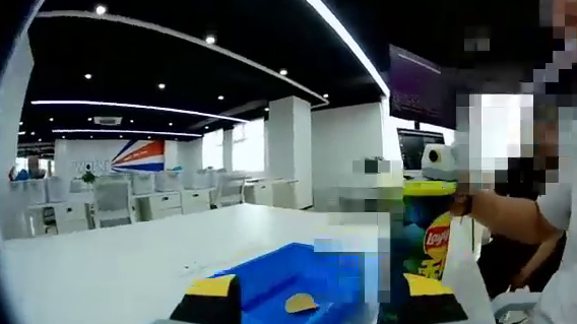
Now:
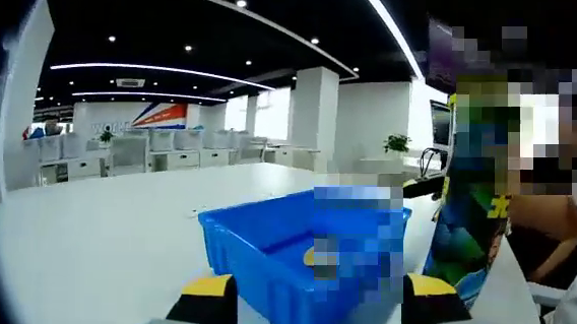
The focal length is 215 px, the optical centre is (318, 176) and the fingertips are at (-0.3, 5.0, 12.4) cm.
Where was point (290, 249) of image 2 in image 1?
[274, 299]
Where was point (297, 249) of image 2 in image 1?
[280, 298]
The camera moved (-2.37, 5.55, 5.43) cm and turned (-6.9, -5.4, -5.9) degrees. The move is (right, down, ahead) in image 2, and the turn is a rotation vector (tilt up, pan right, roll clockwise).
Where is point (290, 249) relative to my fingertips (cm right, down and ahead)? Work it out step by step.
Match in image 1: (274, 299)
Lens distortion: too large to triangulate
Estimated depth ≈ 29.2 cm
Right of the camera ≈ -4.1 cm
Down from the camera ≈ 10.4 cm
From the fingertips = (right, down, depth) − fingertips = (-4.1, 10.4, 29.2) − (-0.3, 5.0, 12.4) = (-3.8, 5.4, 16.8) cm
Is that point where the fingertips would close? no
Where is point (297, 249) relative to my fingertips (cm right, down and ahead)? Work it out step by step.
Match in image 1: (280, 298)
Lens distortion: too large to triangulate
Estimated depth ≈ 29.4 cm
Right of the camera ≈ -3.1 cm
Down from the camera ≈ 10.4 cm
From the fingertips = (right, down, depth) − fingertips = (-3.1, 10.4, 29.4) − (-0.3, 5.0, 12.4) = (-2.8, 5.4, 17.0) cm
Is that point where the fingertips would close? no
